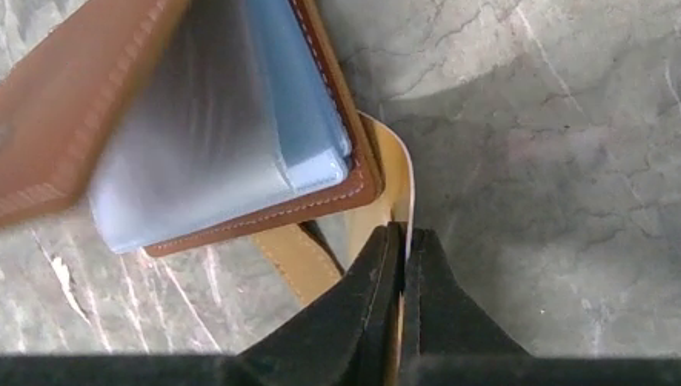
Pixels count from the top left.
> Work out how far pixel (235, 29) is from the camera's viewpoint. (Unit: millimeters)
Approximately 151 millimeters
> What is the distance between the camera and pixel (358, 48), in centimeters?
Approximately 15.0 centimeters
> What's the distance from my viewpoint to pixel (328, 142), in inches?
Approximately 5.7 inches
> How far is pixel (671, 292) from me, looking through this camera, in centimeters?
Approximately 13.1 centimeters
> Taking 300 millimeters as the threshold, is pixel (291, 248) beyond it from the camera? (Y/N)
N
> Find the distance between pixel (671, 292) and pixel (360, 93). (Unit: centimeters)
Approximately 8.1 centimeters
